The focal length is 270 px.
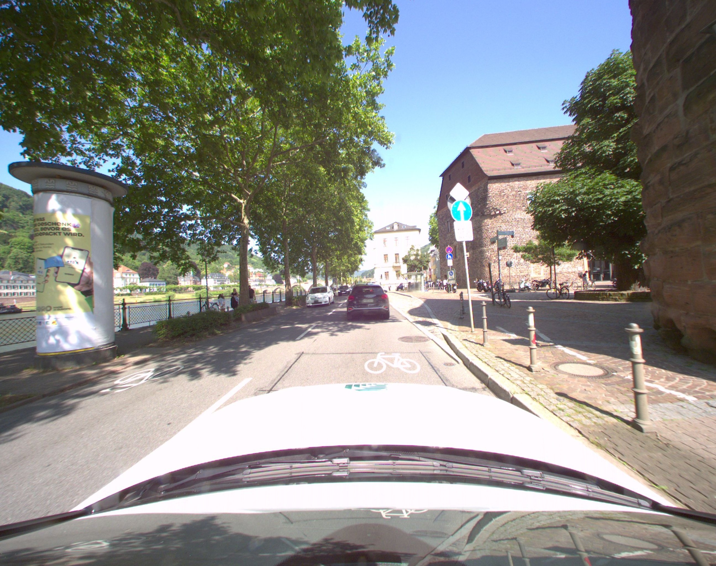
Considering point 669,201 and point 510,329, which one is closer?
point 669,201

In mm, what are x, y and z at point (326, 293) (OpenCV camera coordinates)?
(-2907, 962, 21082)

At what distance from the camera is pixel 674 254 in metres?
3.87

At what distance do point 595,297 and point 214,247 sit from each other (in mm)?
22781

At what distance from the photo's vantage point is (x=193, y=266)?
58.5 feet

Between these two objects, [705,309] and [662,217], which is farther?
[662,217]

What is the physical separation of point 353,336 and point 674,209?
260 inches

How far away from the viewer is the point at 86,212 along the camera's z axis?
19.8 ft

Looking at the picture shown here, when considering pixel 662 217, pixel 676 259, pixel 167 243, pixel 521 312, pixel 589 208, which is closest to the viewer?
pixel 676 259

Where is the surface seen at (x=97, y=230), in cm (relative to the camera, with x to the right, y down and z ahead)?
(-621, -116, 626)

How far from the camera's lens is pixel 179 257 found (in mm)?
16083

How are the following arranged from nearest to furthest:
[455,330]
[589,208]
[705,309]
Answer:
[705,309]
[455,330]
[589,208]

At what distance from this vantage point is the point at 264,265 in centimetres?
3421

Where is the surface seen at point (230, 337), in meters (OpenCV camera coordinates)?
(-4.53, 1.88, 9.16)

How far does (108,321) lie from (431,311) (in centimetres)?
1107

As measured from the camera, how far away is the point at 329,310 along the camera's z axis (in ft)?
52.7

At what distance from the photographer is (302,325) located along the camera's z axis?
10.5 m

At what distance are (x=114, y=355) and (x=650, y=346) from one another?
11.1 meters

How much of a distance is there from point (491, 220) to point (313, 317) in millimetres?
30815

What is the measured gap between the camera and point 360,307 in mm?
10424

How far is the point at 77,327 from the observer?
5.88 meters

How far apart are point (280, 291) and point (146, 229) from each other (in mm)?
17082

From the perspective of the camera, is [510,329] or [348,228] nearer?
[510,329]
